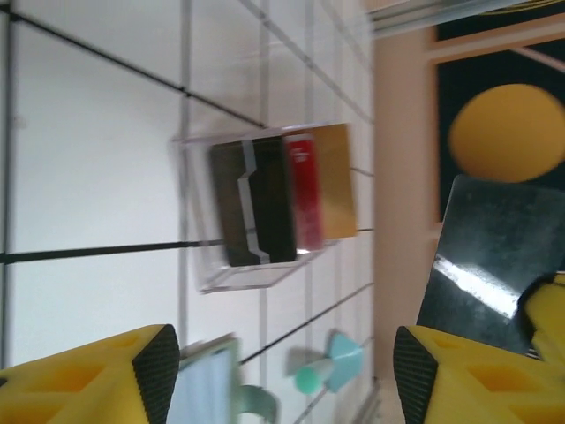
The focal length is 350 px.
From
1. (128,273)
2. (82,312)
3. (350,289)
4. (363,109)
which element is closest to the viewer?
(82,312)

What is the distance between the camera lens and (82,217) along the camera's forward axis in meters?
0.167

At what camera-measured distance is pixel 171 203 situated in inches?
8.58

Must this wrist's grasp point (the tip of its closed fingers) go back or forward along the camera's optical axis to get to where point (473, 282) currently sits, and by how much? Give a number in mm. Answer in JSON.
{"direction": "forward", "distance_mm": 70}

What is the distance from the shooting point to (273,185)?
237 millimetres

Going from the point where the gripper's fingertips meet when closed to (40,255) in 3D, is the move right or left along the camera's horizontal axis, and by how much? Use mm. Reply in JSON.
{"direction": "left", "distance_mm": 106}

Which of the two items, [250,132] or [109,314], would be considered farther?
[250,132]

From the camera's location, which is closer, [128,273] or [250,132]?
[128,273]

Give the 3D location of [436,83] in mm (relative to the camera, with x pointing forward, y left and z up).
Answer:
(672, -302, 253)

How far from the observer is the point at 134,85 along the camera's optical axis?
0.636 feet

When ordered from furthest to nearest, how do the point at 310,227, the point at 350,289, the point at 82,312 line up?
the point at 350,289 → the point at 310,227 → the point at 82,312

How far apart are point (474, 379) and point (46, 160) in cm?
17.4

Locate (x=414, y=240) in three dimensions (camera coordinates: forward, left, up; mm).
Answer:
(678, -260, -52)

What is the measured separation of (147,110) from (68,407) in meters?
0.178

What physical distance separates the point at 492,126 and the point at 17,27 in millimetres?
696

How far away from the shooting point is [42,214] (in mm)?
151

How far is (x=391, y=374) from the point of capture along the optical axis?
692 millimetres

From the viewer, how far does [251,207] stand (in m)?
0.243

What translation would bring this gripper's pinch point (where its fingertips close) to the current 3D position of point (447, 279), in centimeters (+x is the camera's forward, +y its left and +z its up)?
(7.5, -7.9, 0.2)

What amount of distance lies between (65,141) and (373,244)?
2.050 ft

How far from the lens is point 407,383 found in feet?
0.275

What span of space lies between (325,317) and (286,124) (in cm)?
24.8

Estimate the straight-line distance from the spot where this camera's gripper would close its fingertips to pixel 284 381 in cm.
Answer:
28.7

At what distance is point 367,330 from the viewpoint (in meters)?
0.633

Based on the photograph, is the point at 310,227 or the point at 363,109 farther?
the point at 363,109

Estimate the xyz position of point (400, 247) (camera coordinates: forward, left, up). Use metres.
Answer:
(0.688, -0.236, -0.067)

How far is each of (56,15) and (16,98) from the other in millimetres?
45
